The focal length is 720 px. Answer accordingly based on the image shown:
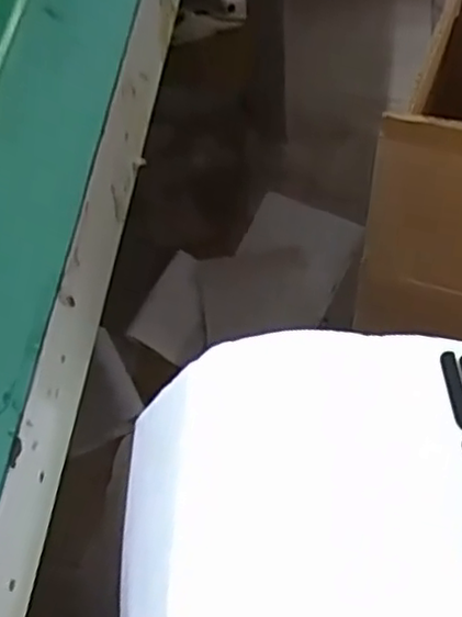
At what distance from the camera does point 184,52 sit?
1.418 metres

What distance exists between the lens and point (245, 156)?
1194mm

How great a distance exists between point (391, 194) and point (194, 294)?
59.1 cm

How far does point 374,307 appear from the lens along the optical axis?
2.303 ft

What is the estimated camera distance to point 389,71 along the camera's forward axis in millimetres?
1387

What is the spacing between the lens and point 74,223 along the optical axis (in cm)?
30.3

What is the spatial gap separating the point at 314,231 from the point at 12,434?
936 mm

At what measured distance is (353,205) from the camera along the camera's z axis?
124.3 centimetres

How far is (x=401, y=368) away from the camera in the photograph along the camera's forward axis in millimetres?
286

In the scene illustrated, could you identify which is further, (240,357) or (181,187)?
(181,187)

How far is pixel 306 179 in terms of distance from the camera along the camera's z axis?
122.3 cm

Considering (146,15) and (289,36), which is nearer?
(146,15)

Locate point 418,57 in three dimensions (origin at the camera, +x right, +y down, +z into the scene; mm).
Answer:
(349, -451, 1397)

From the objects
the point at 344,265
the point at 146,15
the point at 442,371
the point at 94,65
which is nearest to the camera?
the point at 442,371

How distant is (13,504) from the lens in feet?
0.867

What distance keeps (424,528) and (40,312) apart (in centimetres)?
16.1

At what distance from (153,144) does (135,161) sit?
3.095ft

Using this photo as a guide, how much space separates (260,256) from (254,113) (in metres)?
0.217

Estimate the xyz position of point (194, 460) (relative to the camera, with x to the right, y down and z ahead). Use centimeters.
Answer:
(-1.4, 6.0, 28.0)

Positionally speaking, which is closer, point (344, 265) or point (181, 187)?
point (344, 265)

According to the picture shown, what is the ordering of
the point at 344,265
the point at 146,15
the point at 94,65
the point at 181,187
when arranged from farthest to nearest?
1. the point at 181,187
2. the point at 344,265
3. the point at 146,15
4. the point at 94,65

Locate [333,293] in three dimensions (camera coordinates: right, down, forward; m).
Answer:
(0.156, -0.018, 1.103)

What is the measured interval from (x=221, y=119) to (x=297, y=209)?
0.180 metres
